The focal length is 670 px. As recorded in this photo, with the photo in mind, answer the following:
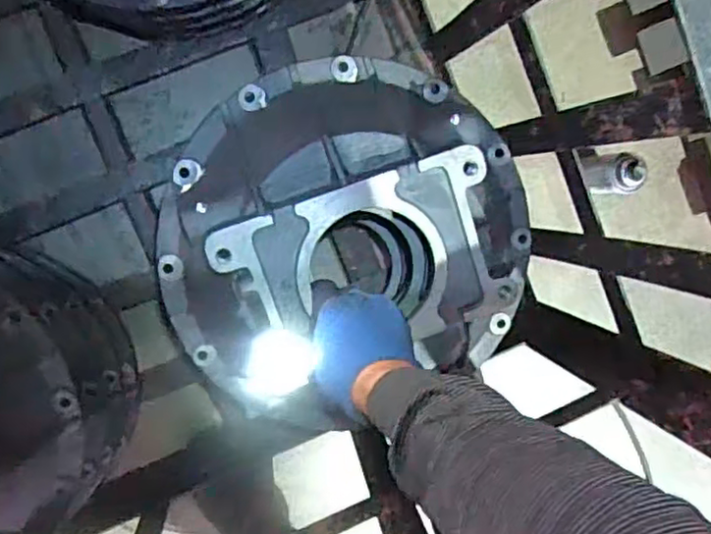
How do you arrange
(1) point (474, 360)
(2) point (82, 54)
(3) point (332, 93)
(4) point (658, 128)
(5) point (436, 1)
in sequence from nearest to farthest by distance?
(4) point (658, 128) → (3) point (332, 93) → (1) point (474, 360) → (2) point (82, 54) → (5) point (436, 1)

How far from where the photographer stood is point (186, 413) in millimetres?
1008

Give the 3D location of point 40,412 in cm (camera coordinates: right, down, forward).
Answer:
(-30.6, 14.2, 65.3)

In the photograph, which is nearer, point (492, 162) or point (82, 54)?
point (492, 162)

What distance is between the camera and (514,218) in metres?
0.727

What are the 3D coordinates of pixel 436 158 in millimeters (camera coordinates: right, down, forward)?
(72, -97, 599)

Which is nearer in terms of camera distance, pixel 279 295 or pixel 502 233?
pixel 279 295

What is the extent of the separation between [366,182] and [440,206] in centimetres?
7.2

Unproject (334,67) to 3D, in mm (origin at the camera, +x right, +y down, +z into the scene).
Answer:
(-21, -198, 667)

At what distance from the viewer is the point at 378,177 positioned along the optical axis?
1.950ft

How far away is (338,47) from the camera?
1.007 metres

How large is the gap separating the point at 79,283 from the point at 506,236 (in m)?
0.538

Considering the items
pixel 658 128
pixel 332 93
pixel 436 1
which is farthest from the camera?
pixel 436 1

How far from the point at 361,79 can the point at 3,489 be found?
0.519 meters

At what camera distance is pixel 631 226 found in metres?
1.086

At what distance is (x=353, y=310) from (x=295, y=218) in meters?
0.097

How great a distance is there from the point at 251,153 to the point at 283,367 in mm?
227

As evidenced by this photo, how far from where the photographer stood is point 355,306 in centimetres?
60.2

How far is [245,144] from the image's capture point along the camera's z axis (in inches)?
25.91

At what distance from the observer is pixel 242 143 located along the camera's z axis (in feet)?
2.159

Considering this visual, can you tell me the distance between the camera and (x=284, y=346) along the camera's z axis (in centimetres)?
71.4

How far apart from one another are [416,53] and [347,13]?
15.0cm

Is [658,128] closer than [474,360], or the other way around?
[658,128]
